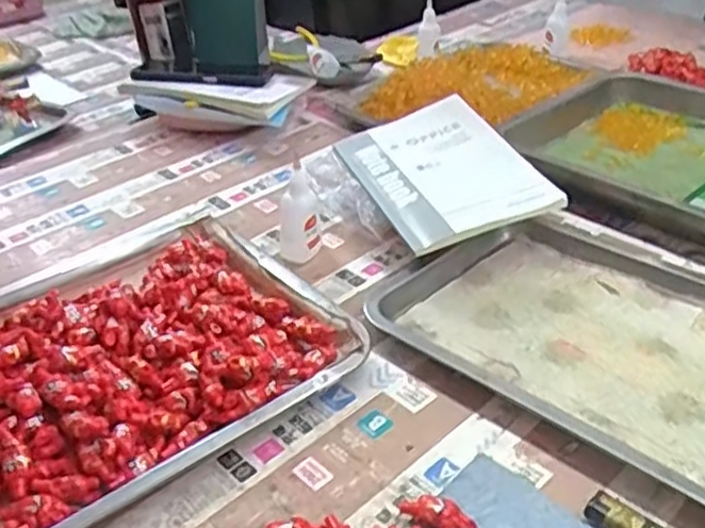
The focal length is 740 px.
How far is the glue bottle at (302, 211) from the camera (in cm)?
64.8
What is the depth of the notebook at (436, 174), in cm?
67.3
